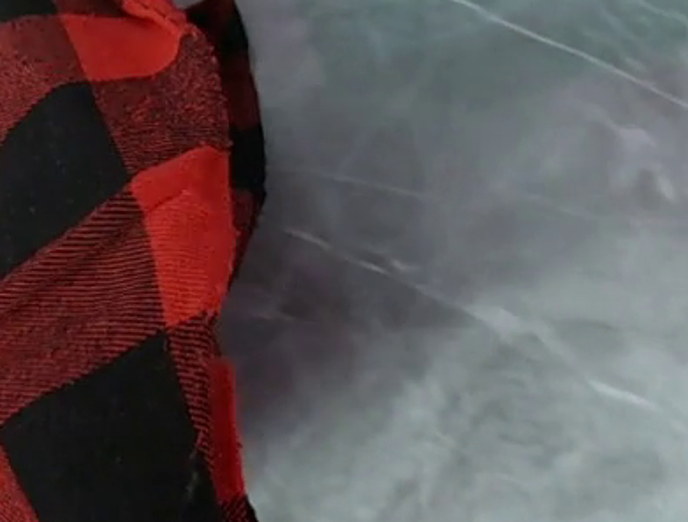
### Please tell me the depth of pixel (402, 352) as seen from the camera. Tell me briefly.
Pixel (402, 352) sits about 21.9 cm away.

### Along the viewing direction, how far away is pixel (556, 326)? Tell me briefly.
About 21.5 cm.

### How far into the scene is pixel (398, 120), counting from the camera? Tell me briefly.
Depth: 23.1 cm.

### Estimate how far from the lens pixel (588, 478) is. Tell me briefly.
Around 20.6 cm.

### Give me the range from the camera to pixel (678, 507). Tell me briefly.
Estimated at 20.1 cm.

